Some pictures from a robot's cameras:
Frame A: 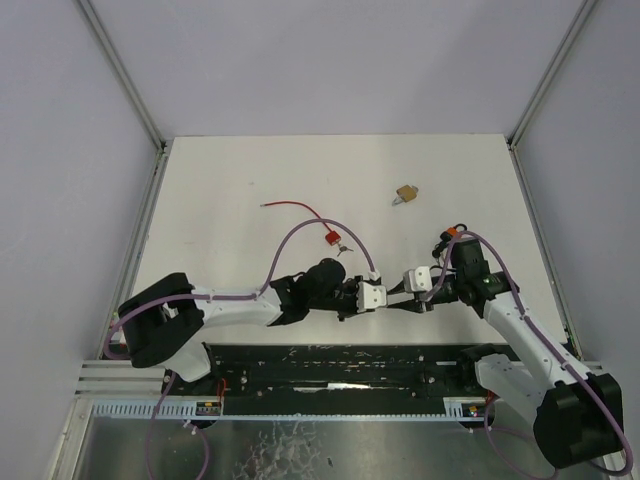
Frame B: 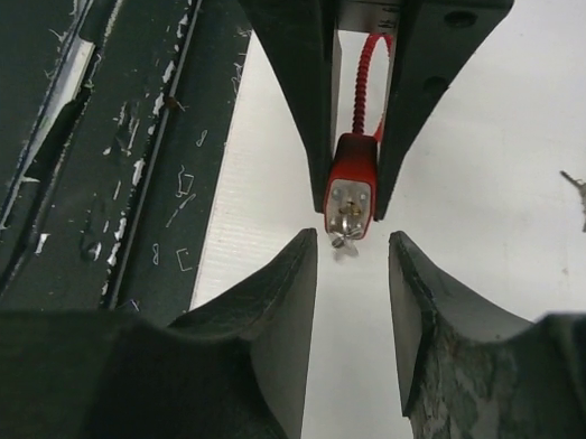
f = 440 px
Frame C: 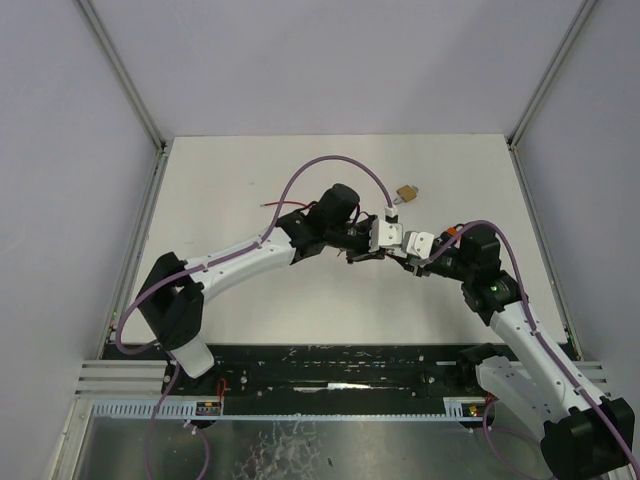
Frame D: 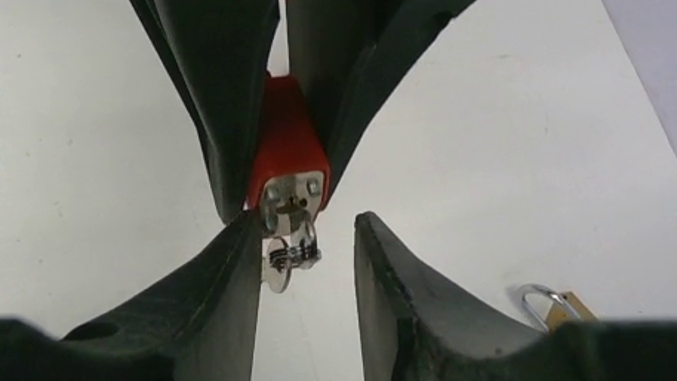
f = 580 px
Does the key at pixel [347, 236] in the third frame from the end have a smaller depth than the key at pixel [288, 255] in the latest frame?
no
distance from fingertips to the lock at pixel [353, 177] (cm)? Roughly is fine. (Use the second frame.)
3 cm
